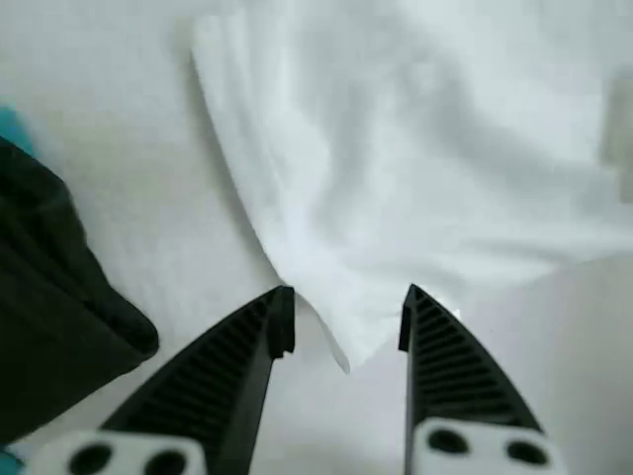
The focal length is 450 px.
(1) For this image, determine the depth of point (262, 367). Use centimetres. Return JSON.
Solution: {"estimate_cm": 11.1}
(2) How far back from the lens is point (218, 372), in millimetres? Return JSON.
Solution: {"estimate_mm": 97}
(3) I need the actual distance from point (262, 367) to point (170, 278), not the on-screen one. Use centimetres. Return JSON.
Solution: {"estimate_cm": 11.4}
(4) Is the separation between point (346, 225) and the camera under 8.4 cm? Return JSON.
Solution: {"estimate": false}
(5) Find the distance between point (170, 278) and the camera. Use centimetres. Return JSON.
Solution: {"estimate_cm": 21.0}
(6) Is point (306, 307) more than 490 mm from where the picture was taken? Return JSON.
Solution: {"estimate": false}
